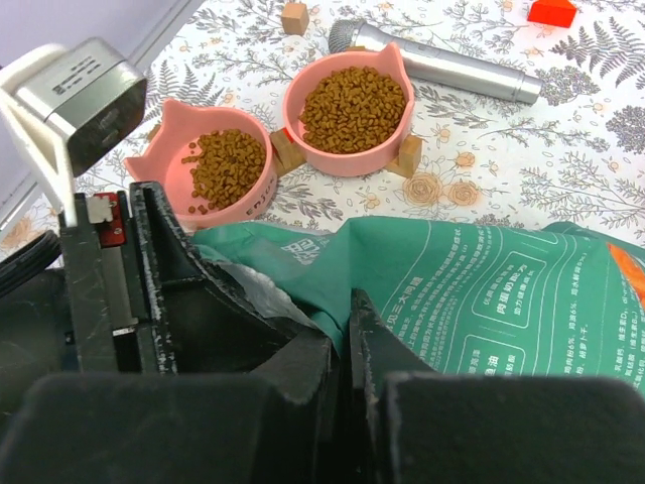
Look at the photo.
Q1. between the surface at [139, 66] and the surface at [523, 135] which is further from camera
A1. the surface at [139, 66]

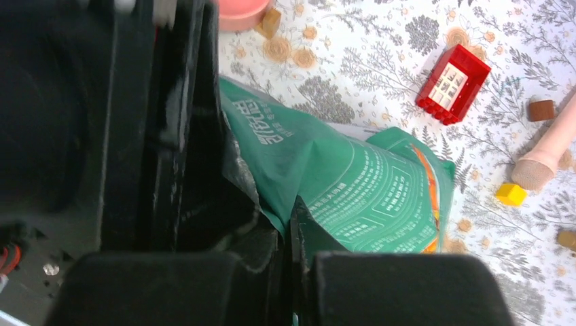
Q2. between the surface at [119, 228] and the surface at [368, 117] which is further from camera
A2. the surface at [368, 117]

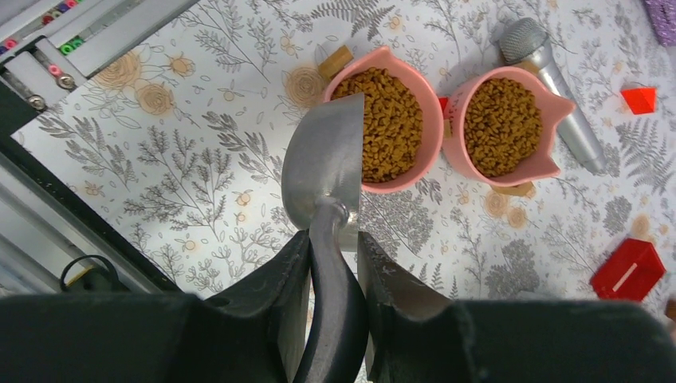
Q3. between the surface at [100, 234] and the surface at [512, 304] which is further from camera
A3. the surface at [100, 234]

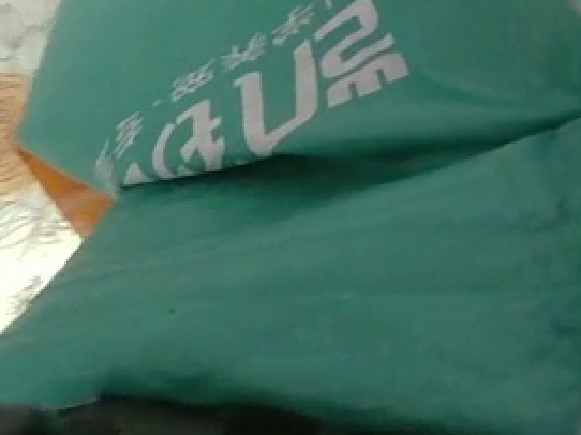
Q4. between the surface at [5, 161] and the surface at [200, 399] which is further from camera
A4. the surface at [5, 161]

